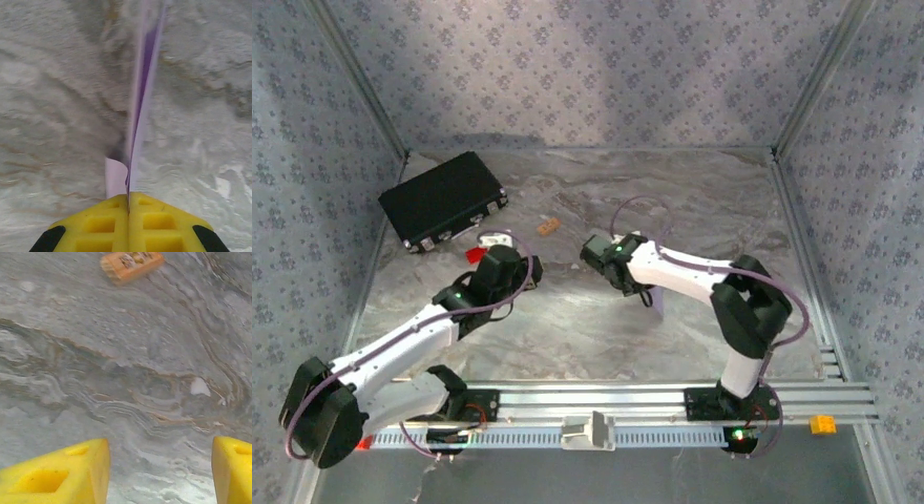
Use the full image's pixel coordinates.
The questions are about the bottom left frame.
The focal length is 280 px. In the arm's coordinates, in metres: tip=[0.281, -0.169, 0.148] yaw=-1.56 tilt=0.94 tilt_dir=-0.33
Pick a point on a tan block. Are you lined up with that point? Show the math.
Tan block: at (131, 260)
Where the gripper would land if lowered vertically: (86, 463)
Error right in the image ≈ 0.021 m
Error up in the image ≈ 0.184 m
Image right, in the arm's axes = (cos(yaw), sin(yaw)) = (cos(-1.56), sin(-1.56)) = (0.011, -1.000)
Image up, in the arm's axes = (-sin(yaw), cos(yaw)) = (1.000, 0.011)
Move = error right × image right + error up × image up = 0.021 × (0.011, -1.000) + 0.184 × (1.000, 0.011) = (0.184, -0.019) m
New position = tip + move = (0.281, -0.169) + (0.184, -0.019) = (0.465, -0.188) m
Distance to move = √(0.184² + (-0.019)²) = 0.185 m
Lined up (within 0.02 m)? 0.185 ≥ 0.02, so no
